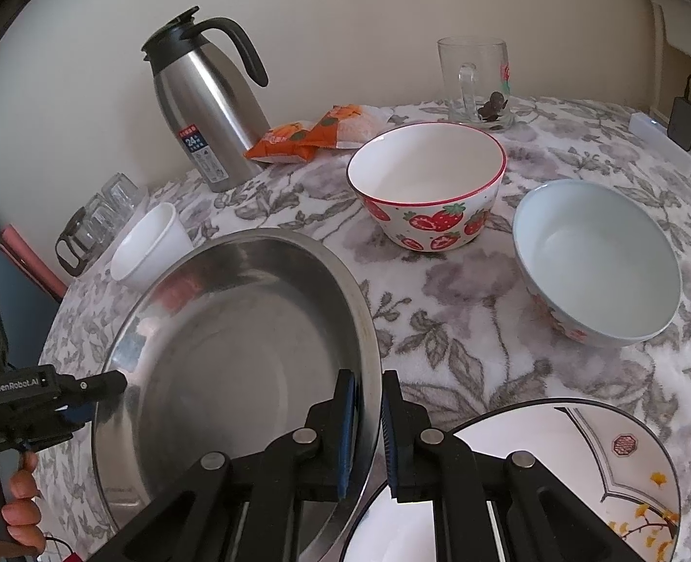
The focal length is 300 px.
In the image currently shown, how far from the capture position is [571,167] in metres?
0.219

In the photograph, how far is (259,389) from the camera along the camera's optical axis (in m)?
0.157

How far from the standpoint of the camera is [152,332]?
20.5 centimetres

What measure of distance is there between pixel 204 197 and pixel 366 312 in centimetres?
39.6

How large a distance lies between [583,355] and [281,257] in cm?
19.5

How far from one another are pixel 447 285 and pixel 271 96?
0.449 metres

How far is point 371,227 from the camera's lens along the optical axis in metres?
0.251

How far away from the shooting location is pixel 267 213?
315 millimetres

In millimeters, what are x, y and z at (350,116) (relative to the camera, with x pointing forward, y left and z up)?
(320, -3, 198)

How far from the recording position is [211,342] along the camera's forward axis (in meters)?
0.192

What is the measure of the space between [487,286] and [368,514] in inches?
6.05

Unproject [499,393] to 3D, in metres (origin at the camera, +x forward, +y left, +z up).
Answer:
(0.140, -0.085, -0.061)

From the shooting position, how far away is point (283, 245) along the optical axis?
0.582 ft

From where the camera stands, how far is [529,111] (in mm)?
301

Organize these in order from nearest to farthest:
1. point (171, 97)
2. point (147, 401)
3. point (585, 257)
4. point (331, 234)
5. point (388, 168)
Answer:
point (585, 257) → point (147, 401) → point (388, 168) → point (331, 234) → point (171, 97)

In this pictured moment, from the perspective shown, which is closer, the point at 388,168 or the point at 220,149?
the point at 388,168

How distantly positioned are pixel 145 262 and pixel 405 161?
268 mm

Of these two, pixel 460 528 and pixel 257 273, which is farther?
pixel 257 273

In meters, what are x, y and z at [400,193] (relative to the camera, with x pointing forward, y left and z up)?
(0.261, -0.049, 0.080)

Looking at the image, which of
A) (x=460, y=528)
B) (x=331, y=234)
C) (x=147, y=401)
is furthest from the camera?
(x=331, y=234)

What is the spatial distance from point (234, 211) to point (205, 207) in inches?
3.53

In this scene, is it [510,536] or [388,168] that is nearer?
[510,536]

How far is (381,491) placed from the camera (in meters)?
0.109
